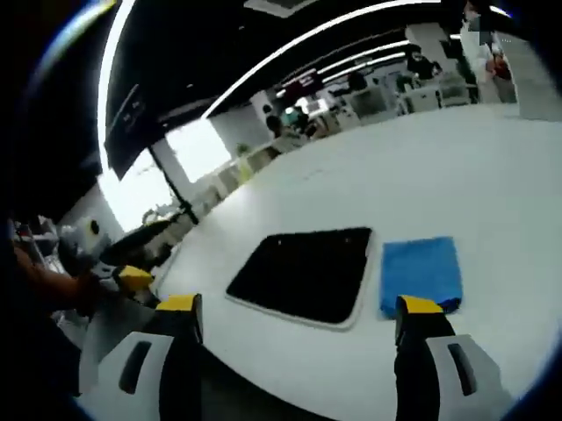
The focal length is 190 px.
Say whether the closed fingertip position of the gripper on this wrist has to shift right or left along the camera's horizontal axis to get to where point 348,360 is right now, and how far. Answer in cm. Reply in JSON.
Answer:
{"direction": "right", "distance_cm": 4.2}

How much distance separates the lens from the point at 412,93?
1838mm

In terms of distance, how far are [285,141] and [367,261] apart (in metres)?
2.124

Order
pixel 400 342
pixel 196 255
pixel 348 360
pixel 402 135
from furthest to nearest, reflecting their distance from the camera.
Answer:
pixel 402 135 → pixel 196 255 → pixel 348 360 → pixel 400 342

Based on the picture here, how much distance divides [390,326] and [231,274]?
300 mm

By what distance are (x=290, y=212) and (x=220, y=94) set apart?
551.1 centimetres

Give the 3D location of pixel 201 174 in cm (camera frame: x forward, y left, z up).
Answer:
(470.8, 258.1, 113.2)

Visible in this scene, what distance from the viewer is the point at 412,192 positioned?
0.971 ft

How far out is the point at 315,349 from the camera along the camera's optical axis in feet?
0.522

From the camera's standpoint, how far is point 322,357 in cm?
14.8

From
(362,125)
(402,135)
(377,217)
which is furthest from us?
(362,125)

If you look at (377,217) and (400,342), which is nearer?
(400,342)

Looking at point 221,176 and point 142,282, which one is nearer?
point 142,282

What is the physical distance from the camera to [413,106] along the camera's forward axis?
1.958 meters

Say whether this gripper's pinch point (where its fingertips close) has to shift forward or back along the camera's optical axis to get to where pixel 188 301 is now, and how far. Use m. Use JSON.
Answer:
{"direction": "back", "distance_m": 0.040}

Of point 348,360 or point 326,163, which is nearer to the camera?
point 348,360

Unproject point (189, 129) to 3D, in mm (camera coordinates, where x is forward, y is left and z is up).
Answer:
(4417, 3051, 2524)

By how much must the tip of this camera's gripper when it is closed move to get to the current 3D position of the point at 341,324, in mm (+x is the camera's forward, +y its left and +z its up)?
(41, -40, -63)

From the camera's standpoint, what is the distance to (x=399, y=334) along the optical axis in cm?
6.8

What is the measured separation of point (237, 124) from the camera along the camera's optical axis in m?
5.656

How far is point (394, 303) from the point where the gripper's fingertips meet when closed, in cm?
10.3

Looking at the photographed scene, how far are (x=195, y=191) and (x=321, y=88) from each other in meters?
4.023

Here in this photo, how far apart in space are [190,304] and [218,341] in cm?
19.0

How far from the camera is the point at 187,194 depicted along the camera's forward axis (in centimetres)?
438.2

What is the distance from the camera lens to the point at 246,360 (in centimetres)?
17.1

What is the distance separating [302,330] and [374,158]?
50.1 cm

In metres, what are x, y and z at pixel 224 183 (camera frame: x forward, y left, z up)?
(4.667, 1.827, 0.834)
